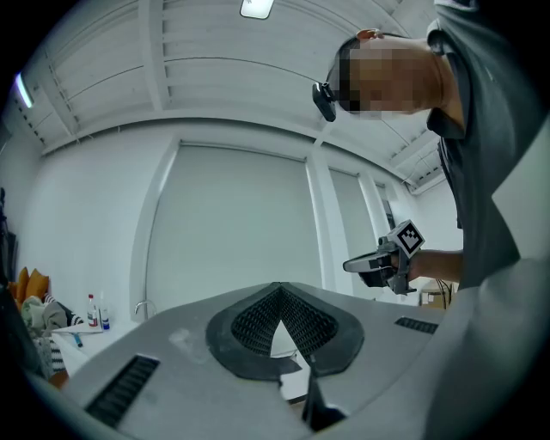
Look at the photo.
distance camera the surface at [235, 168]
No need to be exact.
125 cm
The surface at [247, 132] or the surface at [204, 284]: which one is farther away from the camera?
the surface at [247, 132]
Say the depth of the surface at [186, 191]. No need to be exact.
103 cm
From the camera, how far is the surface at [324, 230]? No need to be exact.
121 cm
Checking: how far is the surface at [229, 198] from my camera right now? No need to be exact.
113 cm
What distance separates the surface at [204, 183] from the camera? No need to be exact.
110 cm
